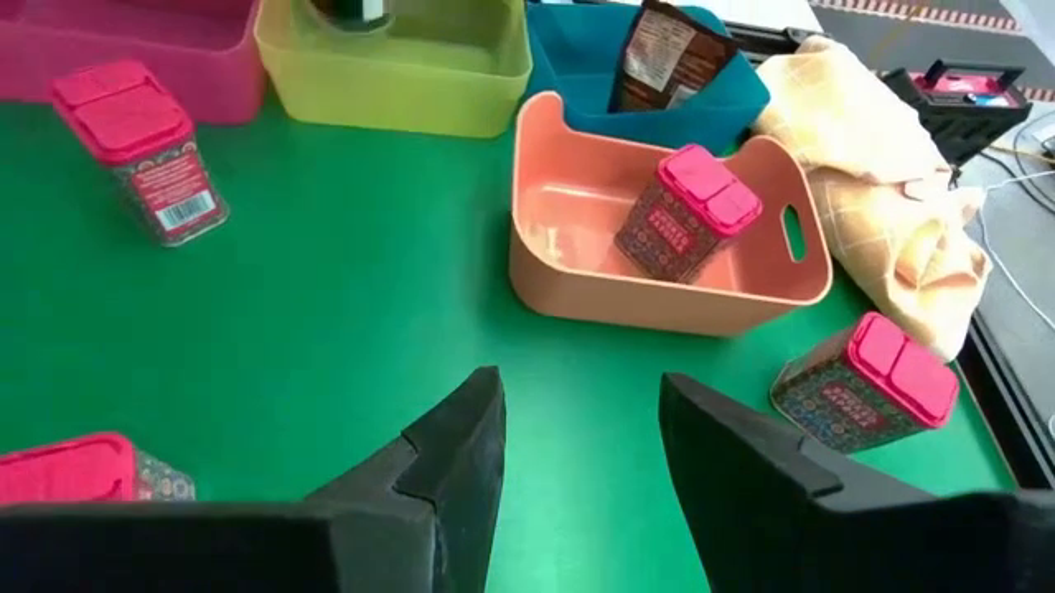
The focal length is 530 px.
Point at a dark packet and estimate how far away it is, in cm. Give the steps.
Pixel: (670, 48)
Edges: (622, 50), (705, 85)
Span in the image = √((705 − 622)² + (85 − 50)²) = 90 px
Actual span ≈ 7.3 cm
Distance = focal length × actual span / span in the image = 530 × 7.3 / 90 = 43.0 cm
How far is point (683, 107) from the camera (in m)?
0.445
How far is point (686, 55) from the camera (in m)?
0.412
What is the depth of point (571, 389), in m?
0.343
